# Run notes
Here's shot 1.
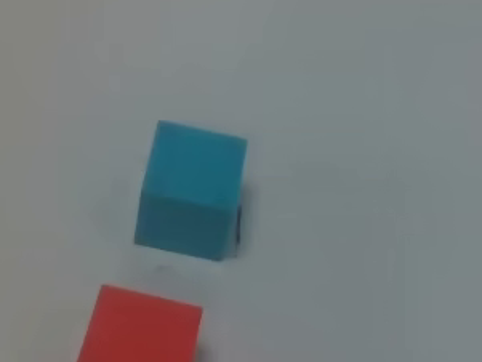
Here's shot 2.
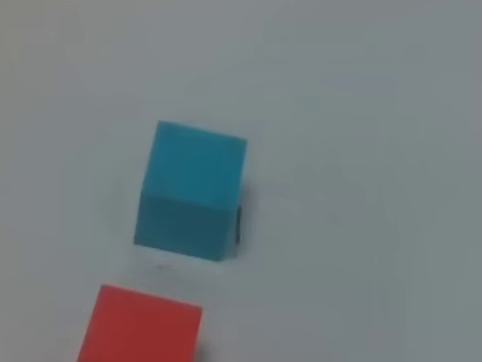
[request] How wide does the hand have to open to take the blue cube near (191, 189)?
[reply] Probably around 4.1 centimetres.
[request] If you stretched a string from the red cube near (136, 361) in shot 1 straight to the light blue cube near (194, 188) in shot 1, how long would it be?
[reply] Somewhere around 8.7 centimetres.
